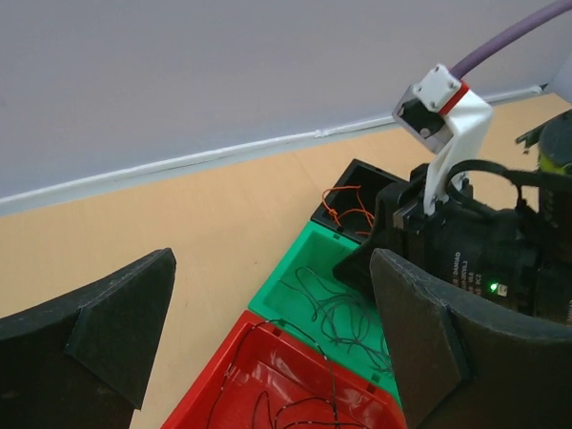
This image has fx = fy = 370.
The spot at (x=207, y=378) sits 29.0 cm from the camera.
Comparing the spot at (x=561, y=228) with the spot at (x=339, y=407), the nearer to the camera is the spot at (x=561, y=228).
Comparing the spot at (x=569, y=85) with the spot at (x=57, y=209), the nearer to the camera is the spot at (x=57, y=209).
From the viewpoint of this photo, the spot at (x=248, y=314) is 32.8 cm away.
Measured from the camera, the spot at (x=483, y=8) is 57.2 cm away.
